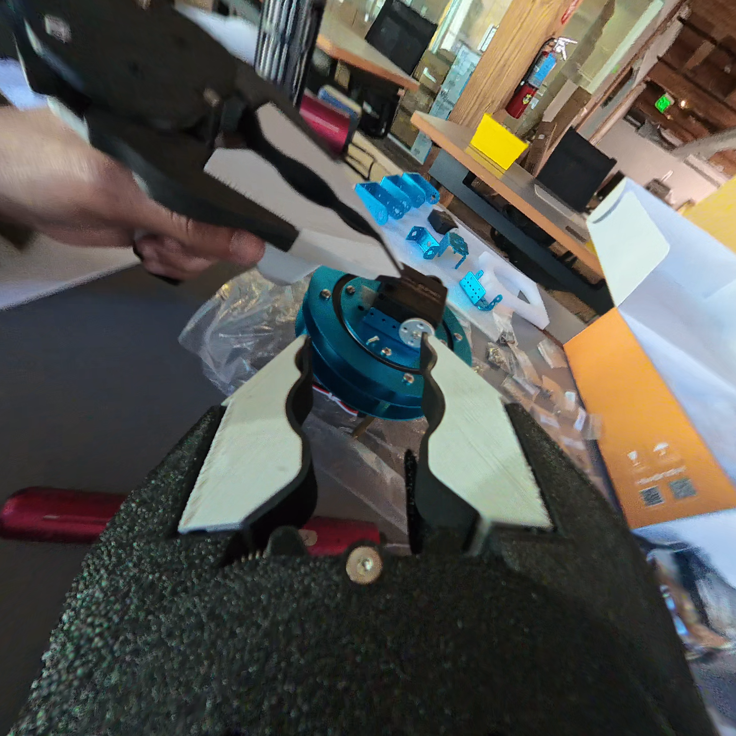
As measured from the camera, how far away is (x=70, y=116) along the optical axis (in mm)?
108

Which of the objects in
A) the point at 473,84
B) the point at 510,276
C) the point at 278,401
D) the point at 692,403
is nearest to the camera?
the point at 278,401

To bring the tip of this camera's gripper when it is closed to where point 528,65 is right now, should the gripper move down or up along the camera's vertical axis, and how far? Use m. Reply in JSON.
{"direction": "up", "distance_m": 1.822}

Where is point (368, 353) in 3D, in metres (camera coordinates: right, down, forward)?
(0.000, -0.008, 0.172)

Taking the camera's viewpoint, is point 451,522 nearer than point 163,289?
Yes

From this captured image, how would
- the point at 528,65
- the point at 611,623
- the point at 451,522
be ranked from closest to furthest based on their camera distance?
the point at 611,623
the point at 451,522
the point at 528,65

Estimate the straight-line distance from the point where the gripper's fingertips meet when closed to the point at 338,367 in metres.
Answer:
0.027

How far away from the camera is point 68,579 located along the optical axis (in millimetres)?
127

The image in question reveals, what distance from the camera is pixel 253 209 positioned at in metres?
0.123

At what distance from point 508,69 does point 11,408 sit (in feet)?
9.018

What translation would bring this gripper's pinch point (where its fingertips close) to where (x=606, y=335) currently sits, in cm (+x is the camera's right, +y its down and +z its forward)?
(32.7, -2.9, 27.1)

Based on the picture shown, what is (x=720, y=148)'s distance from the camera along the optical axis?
16.020 ft

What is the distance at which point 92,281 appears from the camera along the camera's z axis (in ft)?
0.675

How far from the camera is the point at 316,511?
18.3 cm

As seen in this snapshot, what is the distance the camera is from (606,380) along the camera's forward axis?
15.31 inches

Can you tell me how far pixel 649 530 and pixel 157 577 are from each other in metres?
0.390

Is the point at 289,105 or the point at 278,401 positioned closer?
the point at 278,401

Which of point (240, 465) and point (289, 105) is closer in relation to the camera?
point (240, 465)

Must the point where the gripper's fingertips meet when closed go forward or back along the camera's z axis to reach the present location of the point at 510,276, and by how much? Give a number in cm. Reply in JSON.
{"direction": "forward", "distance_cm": 38.4}

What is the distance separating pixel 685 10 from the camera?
16.074 ft

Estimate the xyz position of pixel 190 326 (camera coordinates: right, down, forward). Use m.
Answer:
(-0.122, -0.029, 0.213)

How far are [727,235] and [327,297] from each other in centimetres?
132.0

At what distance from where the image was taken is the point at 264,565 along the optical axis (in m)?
0.051

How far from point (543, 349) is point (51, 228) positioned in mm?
498

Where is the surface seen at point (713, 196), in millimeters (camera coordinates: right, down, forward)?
(978, -485, 873)

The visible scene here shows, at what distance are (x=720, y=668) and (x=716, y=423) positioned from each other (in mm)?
272

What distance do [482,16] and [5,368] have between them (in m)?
4.599
